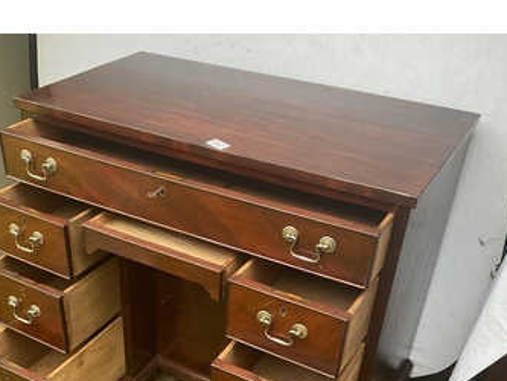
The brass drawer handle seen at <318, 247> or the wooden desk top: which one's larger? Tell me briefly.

Probably the wooden desk top.

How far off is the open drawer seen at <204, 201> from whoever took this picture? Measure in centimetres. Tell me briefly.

200cm from the camera.

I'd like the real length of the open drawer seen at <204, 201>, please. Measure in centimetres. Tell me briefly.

80cm or so.

